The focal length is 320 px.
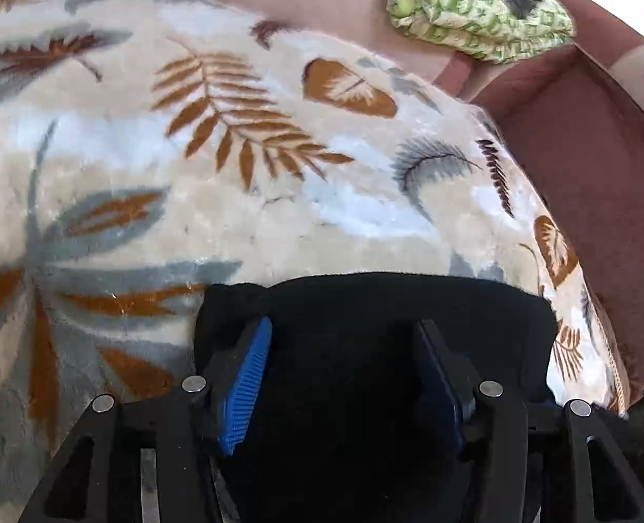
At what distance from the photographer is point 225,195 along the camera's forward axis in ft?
0.510

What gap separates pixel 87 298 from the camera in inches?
3.70

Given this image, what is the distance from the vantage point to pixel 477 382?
8.0 cm

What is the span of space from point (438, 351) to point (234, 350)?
2.60 inches

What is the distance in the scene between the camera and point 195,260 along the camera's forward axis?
0.426 ft

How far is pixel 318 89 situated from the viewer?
275mm

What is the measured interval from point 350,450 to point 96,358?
99mm

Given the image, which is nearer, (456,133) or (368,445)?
(368,445)

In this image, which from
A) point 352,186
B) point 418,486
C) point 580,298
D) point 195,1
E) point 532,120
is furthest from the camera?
point 532,120

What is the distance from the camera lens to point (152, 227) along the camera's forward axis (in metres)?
0.125

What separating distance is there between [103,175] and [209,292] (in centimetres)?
7.3

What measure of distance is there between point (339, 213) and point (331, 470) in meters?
0.141

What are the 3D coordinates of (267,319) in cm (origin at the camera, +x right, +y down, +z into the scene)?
(-2.1, 2.2, 12.1)

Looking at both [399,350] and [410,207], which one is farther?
[410,207]

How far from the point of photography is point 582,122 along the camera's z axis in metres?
0.495

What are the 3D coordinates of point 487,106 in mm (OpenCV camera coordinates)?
(389, -368, 626)

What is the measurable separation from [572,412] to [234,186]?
6.73 inches

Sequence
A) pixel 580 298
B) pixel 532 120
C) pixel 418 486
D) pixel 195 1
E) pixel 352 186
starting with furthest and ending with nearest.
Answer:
pixel 532 120 → pixel 580 298 → pixel 195 1 → pixel 352 186 → pixel 418 486

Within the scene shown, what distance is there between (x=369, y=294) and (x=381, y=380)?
0.126 feet

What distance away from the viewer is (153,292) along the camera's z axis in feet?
0.368

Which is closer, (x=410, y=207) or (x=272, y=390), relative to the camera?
(x=272, y=390)

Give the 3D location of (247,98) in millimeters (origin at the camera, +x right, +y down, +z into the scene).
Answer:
(-56, -119, 210)

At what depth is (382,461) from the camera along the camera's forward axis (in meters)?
0.108
